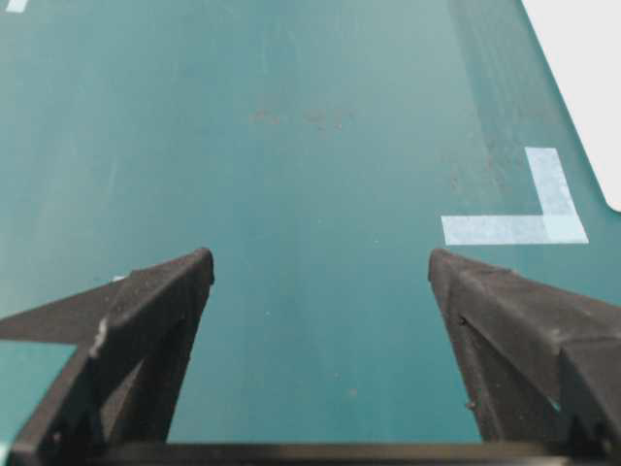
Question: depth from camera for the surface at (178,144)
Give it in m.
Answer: 0.336 m

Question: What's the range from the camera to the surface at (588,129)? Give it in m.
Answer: 0.364 m

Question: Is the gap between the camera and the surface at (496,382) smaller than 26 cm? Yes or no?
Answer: yes

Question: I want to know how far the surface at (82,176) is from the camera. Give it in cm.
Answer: 31.8 cm

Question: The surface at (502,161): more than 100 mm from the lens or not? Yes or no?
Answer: yes

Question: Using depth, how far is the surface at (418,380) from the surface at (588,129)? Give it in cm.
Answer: 19.5 cm

